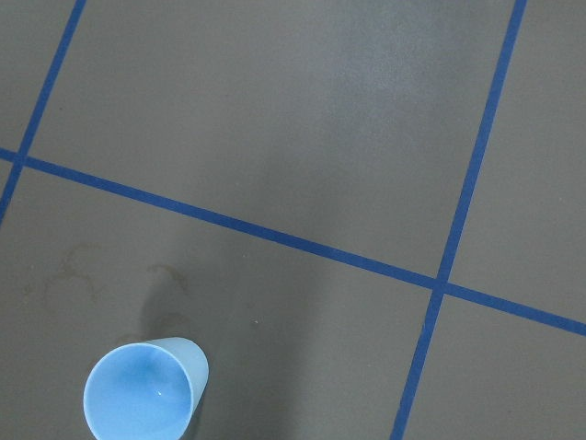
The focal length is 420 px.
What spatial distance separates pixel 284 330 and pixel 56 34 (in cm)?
35.3

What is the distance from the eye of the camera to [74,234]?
38.6 cm

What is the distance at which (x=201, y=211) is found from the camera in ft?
1.254

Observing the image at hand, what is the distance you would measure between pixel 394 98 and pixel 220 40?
17.0cm

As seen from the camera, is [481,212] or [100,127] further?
[100,127]

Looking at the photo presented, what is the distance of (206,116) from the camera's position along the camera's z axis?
1.280 ft

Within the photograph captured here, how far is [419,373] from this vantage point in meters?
0.360

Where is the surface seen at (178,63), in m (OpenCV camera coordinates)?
(-0.107, -0.147, 0.396)

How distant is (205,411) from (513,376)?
10.37 inches

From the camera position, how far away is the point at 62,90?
399 millimetres

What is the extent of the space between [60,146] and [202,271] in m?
0.178

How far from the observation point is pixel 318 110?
0.385 meters

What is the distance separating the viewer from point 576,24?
380mm

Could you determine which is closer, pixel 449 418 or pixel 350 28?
pixel 449 418

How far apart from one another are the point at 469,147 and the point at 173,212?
270 millimetres

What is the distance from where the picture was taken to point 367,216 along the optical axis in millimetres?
374

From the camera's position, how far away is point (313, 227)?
376mm

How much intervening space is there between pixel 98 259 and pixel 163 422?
0.152 metres

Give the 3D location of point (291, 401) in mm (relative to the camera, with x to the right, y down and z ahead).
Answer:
(-2, 156, 364)

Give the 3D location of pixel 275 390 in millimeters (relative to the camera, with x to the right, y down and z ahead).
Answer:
(-15, 147, 365)

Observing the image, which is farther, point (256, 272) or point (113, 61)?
point (113, 61)
